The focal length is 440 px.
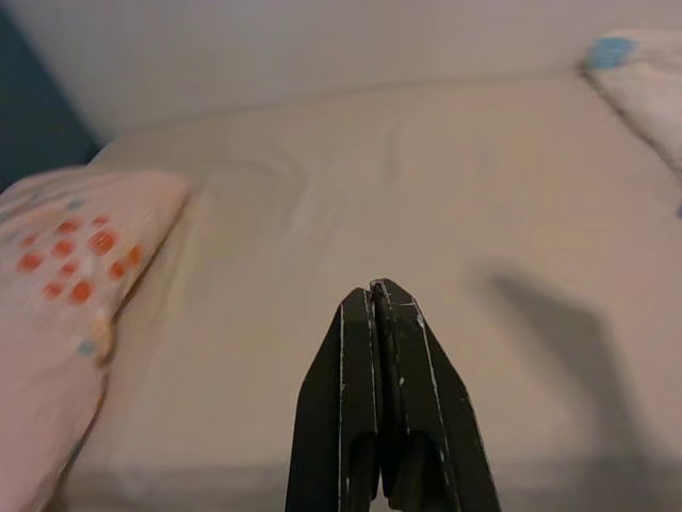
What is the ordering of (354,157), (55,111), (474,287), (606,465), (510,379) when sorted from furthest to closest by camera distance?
(55,111) → (354,157) → (474,287) → (510,379) → (606,465)

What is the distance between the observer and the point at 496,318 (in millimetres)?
535

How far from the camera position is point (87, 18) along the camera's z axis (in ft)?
2.985

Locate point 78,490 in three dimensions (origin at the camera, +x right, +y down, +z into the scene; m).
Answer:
(-0.328, 0.286, 0.529)

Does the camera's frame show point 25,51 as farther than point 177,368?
Yes

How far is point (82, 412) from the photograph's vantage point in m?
0.537

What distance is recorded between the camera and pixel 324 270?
64.1 cm

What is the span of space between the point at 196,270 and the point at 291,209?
0.189 metres

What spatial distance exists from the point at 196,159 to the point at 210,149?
0.120ft

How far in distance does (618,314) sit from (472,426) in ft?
1.794

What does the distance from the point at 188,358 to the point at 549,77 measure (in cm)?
92.2

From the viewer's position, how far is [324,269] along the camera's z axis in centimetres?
64.3

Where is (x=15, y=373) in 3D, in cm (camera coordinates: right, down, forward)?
(-39.0, 13.9, 51.0)

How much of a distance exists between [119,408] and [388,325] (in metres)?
0.600

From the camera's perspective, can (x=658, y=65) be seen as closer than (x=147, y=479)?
No

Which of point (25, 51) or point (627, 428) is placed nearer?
point (627, 428)

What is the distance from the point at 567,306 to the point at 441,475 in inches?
21.15

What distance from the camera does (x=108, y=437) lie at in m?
0.538

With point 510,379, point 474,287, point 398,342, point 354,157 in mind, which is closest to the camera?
point 398,342

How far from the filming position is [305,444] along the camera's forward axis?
0.066 metres

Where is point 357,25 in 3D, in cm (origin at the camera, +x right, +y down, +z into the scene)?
(2.2, -48.6, 91.9)

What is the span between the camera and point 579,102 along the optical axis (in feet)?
2.848

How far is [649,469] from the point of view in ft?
1.370
